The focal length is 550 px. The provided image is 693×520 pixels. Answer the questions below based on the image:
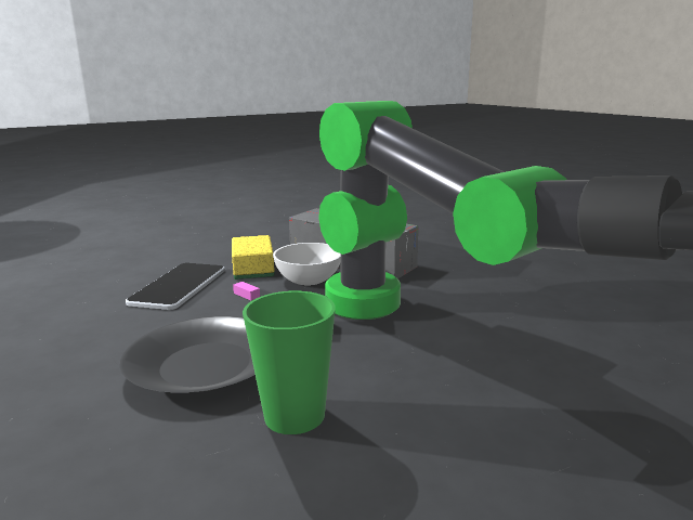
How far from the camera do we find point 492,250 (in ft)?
1.578

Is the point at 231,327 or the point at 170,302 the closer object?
the point at 231,327

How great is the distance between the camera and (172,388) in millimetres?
552

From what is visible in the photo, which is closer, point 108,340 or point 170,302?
point 108,340

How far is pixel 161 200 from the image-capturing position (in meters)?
1.349

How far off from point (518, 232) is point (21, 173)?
1.662 metres

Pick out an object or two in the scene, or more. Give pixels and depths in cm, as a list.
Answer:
- bowl (306, 256): 88.6 cm
- plate (191, 355): 62.9 cm
- cup (291, 356): 46.1 cm
- block (246, 290): 78.3 cm

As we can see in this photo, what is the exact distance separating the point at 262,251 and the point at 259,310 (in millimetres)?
358

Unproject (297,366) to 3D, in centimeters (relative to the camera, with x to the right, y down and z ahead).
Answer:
(-4.1, 9.0, 46.6)

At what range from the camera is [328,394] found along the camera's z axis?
1.824 ft

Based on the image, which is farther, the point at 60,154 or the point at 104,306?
the point at 60,154

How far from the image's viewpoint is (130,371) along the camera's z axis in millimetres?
573

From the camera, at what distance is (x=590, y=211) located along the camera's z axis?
423 mm

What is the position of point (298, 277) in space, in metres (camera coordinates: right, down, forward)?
(-0.070, 0.026, 0.806)

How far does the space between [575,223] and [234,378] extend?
1.201ft

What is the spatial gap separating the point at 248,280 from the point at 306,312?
351 mm

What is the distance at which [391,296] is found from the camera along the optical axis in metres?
0.717

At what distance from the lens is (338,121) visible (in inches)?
25.54
